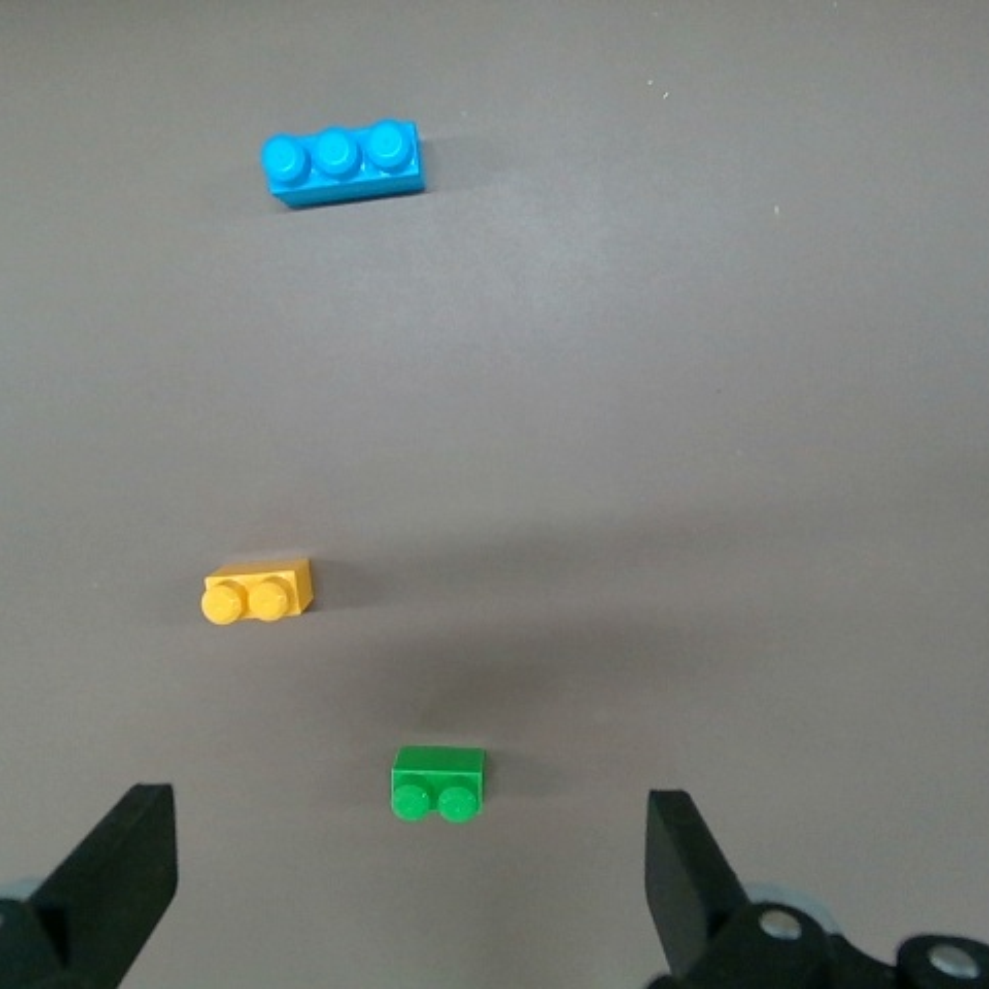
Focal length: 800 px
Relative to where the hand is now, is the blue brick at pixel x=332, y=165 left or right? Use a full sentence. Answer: In this image, the blue brick at pixel x=332, y=165 sits on the gripper's left.
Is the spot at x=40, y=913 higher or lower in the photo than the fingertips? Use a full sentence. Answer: The spot at x=40, y=913 is lower in the photo.
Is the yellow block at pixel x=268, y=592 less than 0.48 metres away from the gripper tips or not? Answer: yep
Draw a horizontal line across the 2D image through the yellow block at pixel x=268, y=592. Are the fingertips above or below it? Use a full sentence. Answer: In the 2D image, the fingertips are below the yellow block at pixel x=268, y=592.
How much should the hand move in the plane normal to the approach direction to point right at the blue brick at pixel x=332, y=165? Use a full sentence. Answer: The gripper should go 70 millimetres to the left and 236 millimetres up.
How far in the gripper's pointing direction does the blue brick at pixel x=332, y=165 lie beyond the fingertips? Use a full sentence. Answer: The gripper's remaining advance to be level with the blue brick at pixel x=332, y=165 is 334 millimetres.
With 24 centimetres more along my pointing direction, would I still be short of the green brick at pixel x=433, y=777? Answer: yep
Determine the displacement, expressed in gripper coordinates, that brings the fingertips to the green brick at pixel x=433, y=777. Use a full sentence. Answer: The gripper should go 12 millimetres to the left, 159 millimetres down and 371 millimetres forward.
